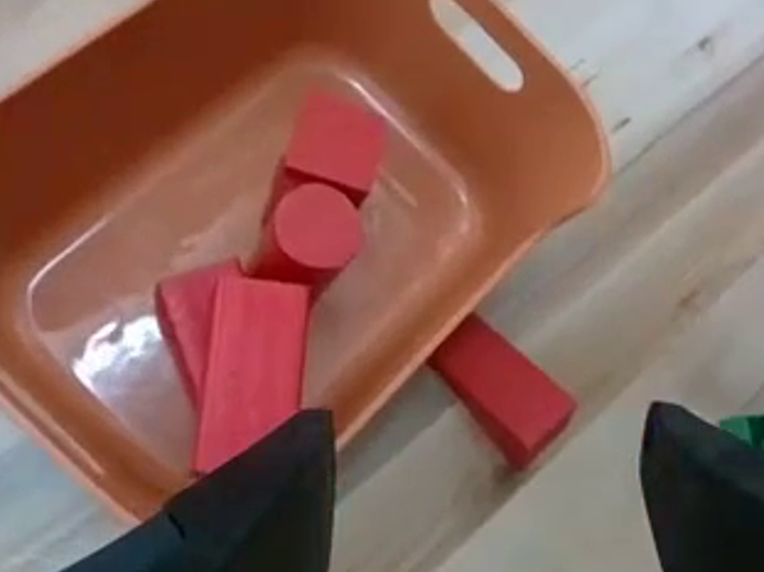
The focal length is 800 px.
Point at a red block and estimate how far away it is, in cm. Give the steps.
Location: (517, 401)
Edge pixels: (475, 414), (529, 360)
Size in the image = √((529 − 475)² + (414 − 360)²) = 76 px
Real size ≈ 3.1 cm
Distance from the camera = focal length × real size / size in the image = 800 × 3.1 / 76 = 32.6 cm
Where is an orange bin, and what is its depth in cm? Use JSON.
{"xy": [92, 190], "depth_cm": 29.3}
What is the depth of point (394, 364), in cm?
30.1
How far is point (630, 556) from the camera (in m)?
0.334
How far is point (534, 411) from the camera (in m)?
0.314
